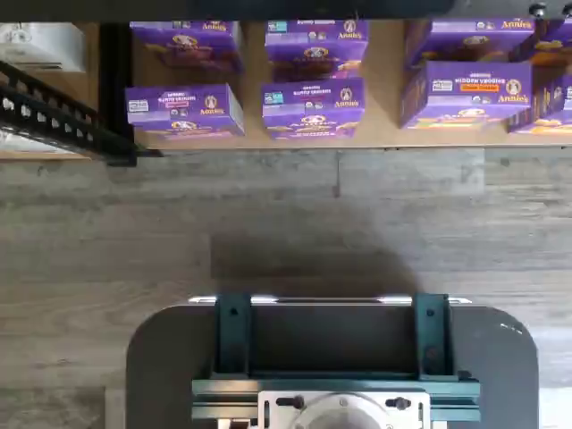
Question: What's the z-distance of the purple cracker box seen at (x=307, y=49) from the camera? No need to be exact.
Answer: Around 0.74 m

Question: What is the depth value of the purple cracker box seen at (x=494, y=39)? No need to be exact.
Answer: Around 0.75 m

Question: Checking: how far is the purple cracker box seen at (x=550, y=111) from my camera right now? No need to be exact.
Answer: Around 0.76 m

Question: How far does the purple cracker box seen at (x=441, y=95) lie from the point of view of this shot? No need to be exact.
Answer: Around 0.72 m

